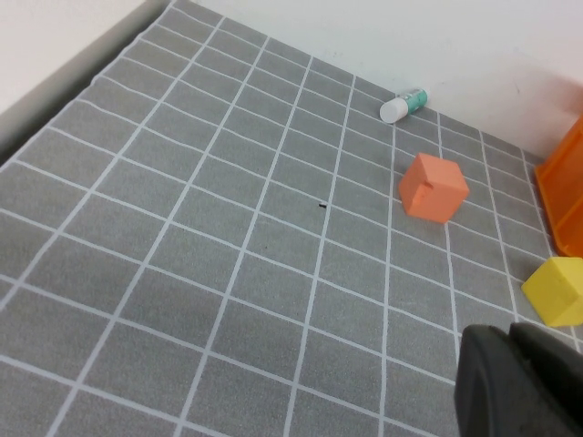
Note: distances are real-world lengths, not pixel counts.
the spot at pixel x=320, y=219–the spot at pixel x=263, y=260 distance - 6.7 cm
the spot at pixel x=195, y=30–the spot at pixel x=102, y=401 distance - 38.8 cm
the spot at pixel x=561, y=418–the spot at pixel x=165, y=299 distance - 24.0 cm
